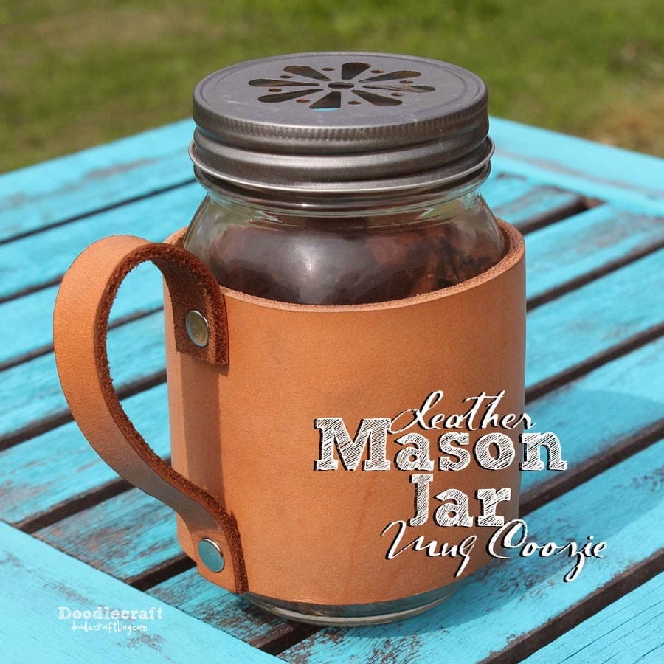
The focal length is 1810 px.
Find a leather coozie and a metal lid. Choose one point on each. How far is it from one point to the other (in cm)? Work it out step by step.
Leather coozie: pixel (282, 406), depth ≈ 44.3 cm
Metal lid: pixel (340, 122), depth ≈ 42.0 cm
Gap in the image plane ≈ 6.8 cm
Depth gap = 44.3 - 42.0 = 2.3 cm
Distance = √(gap in the image plane² + depth gap²) = √(6.8² + 2.3²) = 7.2 cm
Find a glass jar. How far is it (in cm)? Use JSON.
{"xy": [344, 198], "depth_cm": 42.4}
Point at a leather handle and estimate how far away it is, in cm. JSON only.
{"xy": [100, 392], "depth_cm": 42.8}
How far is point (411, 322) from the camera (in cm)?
43.5
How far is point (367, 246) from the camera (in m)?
0.434
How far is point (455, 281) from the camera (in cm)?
44.8
